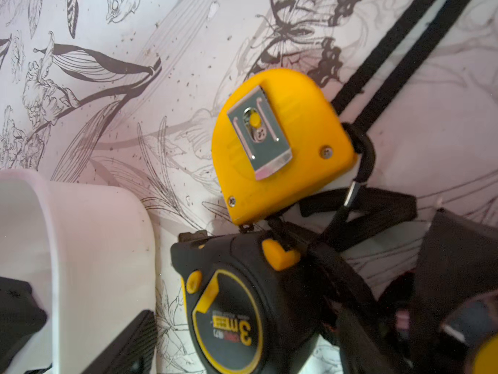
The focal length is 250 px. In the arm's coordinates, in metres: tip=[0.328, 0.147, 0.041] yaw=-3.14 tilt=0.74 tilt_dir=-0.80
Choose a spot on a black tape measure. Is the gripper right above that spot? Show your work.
Black tape measure: at (251, 294)
Spot straight below the gripper: (248, 324)
Offset right in the image ≈ 0.001 m
Offset up in the image ≈ 0.012 m
Image right, in the arm's axes = (cos(yaw), sin(yaw)) = (cos(-3.14), sin(-3.14)) = (-1.000, -0.002)
Image up, in the arm's axes = (-sin(yaw), cos(yaw)) = (0.002, -1.000)
Move = offset right * image right + offset up * image up = 0.001 * (-1.000, -0.002) + 0.012 * (0.002, -1.000) = (-0.001, -0.012) m
New position = tip + move = (0.328, 0.147) + (-0.001, -0.012) = (0.327, 0.135) m
Length of the move = sqrt((-0.001)^2 + (-0.012)^2) = 0.012 m
Lined up (within 0.02 m)? 0.012 < 0.02, so yes
